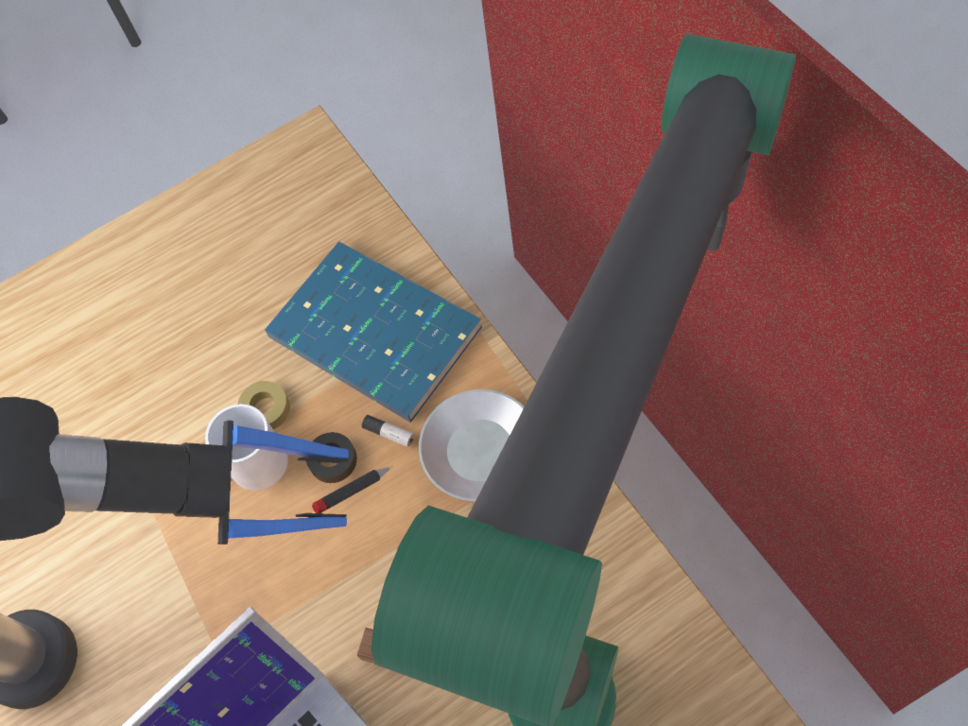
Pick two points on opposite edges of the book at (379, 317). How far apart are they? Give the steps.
True span ≈ 16.4 cm
Edge pixels: (342, 380), (404, 277)
Span in the image = √((404 − 342)² + (380 − 277)²) = 120 px
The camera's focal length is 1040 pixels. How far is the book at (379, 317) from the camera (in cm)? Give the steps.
Distance from the camera = focal length × true span ÷ span in the image = 1040 × 16.4 ÷ 120 = 142.1 cm
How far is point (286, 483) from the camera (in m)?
1.286
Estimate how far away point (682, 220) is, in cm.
75.3
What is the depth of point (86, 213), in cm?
241.9
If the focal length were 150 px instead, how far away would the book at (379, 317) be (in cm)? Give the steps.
Distance from the camera = focal length × true span ÷ span in the image = 150 × 16.4 ÷ 120 = 20.5 cm
